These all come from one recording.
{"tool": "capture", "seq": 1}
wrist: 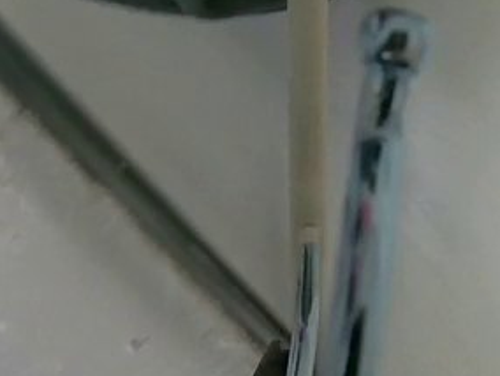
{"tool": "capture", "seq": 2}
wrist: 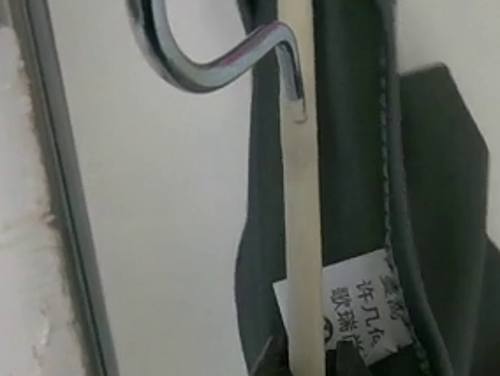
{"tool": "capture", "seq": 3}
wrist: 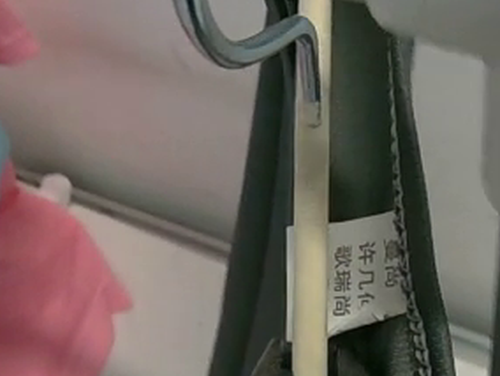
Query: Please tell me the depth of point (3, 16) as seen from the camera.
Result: 0.603 m
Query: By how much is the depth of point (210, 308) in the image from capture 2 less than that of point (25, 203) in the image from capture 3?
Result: 0.379 m
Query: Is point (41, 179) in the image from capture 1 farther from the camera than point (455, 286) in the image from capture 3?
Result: No
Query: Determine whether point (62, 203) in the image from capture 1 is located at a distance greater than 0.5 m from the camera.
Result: No
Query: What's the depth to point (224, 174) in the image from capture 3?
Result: 0.687 m
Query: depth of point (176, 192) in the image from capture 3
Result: 0.756 m
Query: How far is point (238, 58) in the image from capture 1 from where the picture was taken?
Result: 0.233 m
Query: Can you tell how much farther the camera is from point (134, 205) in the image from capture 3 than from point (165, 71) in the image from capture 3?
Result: 0.199 m
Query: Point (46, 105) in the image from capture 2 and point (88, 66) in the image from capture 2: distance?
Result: 0.036 m
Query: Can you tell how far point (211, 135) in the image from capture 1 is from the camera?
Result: 0.248 m
